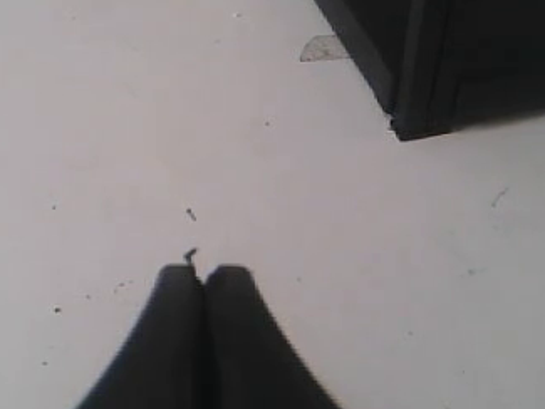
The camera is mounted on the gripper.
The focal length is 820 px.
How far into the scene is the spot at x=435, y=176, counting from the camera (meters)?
I'd say 0.382 m.
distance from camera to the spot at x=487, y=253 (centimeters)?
Depth: 34.8 cm.
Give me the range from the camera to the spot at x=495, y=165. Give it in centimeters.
It's roughly 38.9 cm from the lens.
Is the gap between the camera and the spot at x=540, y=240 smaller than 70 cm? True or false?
True
